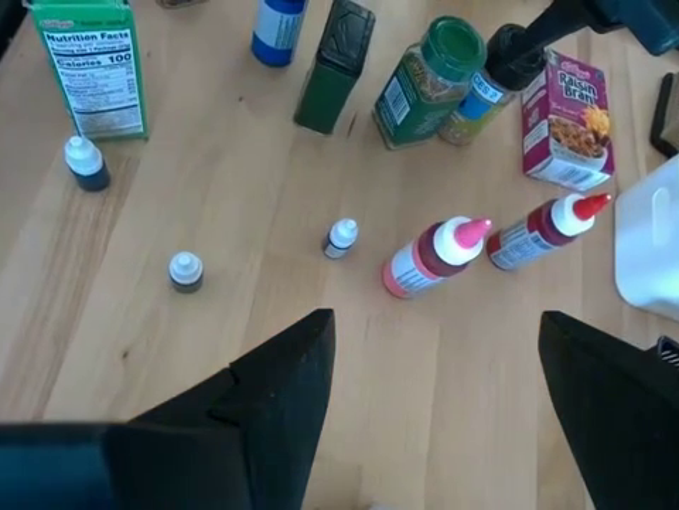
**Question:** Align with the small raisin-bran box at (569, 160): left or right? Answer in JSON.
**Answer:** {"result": "right"}

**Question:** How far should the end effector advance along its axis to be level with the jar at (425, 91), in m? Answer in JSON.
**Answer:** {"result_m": 0.245}

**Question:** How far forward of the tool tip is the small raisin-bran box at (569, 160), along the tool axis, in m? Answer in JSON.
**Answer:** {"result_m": 0.318}

